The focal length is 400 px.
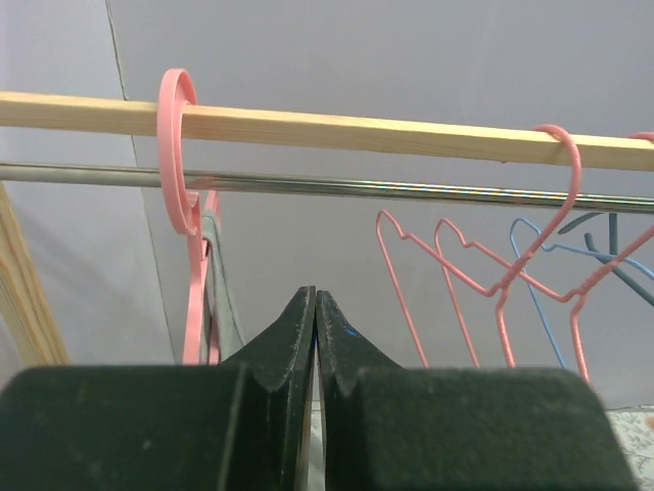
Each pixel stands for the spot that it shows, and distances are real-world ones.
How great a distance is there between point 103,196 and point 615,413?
3.082 ft

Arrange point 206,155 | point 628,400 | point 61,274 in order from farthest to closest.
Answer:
point 628,400 → point 206,155 → point 61,274

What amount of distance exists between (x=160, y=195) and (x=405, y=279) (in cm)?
36.4

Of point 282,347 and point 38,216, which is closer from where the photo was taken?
point 282,347

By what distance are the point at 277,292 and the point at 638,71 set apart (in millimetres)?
524

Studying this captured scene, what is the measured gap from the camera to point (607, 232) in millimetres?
562

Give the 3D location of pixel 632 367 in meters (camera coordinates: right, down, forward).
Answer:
(0.577, 0.218, 0.730)

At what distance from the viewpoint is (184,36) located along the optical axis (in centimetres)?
39.8

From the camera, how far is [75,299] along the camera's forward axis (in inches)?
14.28

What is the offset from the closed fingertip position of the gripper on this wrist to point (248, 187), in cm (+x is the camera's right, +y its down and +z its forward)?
(-3.5, -5.0, 6.1)

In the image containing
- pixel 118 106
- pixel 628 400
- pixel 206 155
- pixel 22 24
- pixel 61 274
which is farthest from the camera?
pixel 628 400

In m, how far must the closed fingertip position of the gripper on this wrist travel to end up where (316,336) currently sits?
0.047

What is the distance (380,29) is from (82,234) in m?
0.355

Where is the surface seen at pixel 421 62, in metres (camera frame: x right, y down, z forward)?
(0.111, -0.201, 0.430)

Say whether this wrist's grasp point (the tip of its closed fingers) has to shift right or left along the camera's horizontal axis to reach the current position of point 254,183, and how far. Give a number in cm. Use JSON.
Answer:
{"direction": "left", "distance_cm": 3.2}

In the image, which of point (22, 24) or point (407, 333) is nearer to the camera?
point (22, 24)

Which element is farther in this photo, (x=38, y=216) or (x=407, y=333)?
(x=407, y=333)

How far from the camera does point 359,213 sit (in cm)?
54.2

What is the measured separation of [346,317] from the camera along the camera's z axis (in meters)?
0.643

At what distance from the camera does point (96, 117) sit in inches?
6.91

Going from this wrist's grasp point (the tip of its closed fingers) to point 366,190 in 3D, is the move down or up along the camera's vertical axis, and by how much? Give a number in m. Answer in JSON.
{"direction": "up", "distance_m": 0.048}

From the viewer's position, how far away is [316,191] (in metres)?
0.212

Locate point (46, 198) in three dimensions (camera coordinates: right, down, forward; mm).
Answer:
(-215, -40, 313)

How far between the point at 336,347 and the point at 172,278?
53.7 cm

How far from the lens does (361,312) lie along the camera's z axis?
63.8cm

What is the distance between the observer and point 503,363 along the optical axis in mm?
721

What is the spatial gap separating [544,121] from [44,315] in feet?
1.740
